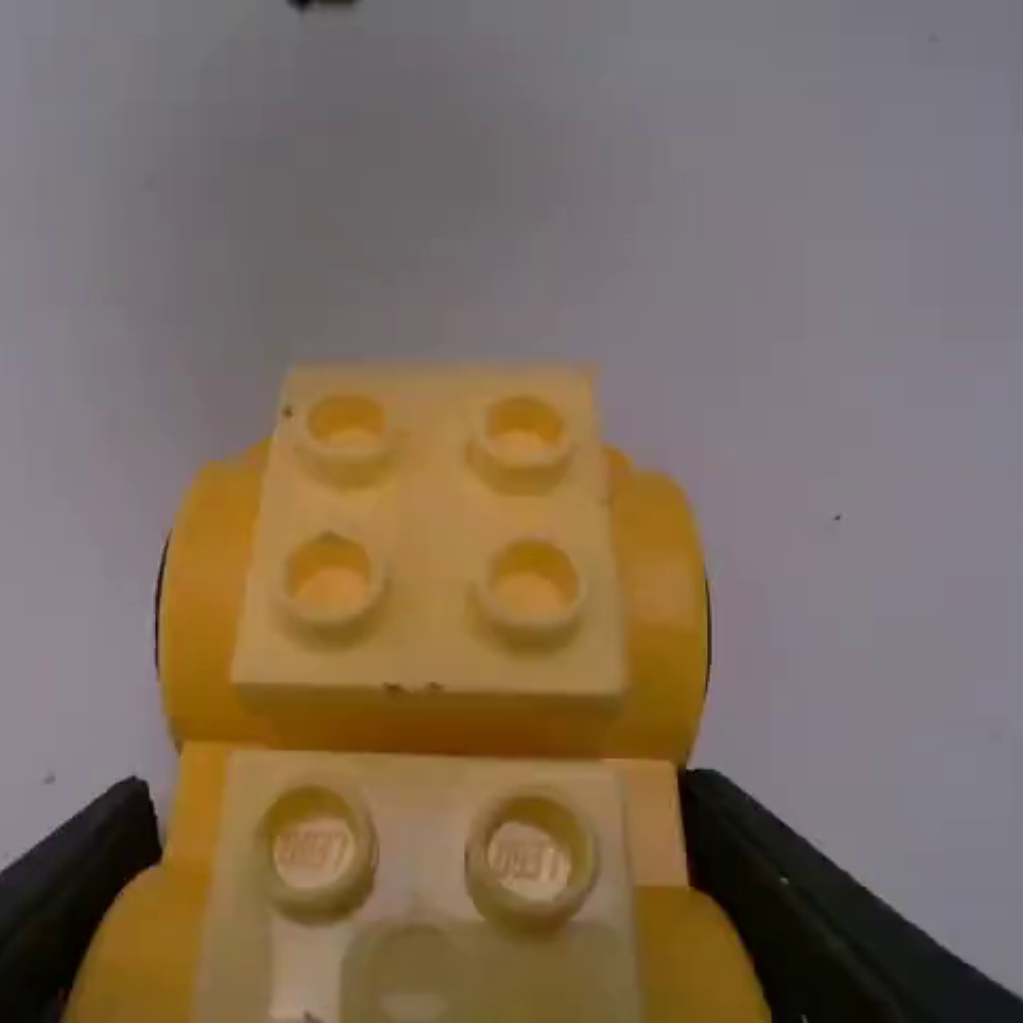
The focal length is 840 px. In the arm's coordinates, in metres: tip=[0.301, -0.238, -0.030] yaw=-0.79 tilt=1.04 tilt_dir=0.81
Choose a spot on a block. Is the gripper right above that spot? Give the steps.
Block: pixel (388, 885)
Spot straight below the gripper: (419, 821)
Gap right in the picture ~ 0.000 m
Gap up in the picture ~ -0.013 m
Picture right, in the arm's axes = (cos(yaw), sin(yaw)) = (cos(-0.79), sin(-0.79)) = (0.704, -0.710)
Picture up, in the arm's axes = (-sin(yaw), cos(yaw)) = (0.710, 0.704)
Move = gap right * picture right + gap up * picture up = 0.000 * (0.704, -0.710) + (-0.013) * (0.710, 0.704) = (-0.009, -0.009) m
Goal = tip + move = (0.301, -0.238) + (-0.009, -0.009) = (0.292, -0.247) m
Distance to move = sqrt((-0.009)**2 + (-0.009)**2) = 0.013 m
Lined up (within 0.02 m)? 0.013 < 0.02, so yes
